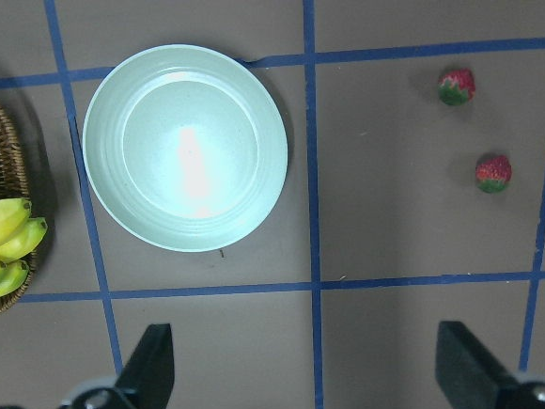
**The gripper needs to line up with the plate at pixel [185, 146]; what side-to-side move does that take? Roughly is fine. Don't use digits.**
Ten centimetres to the left.

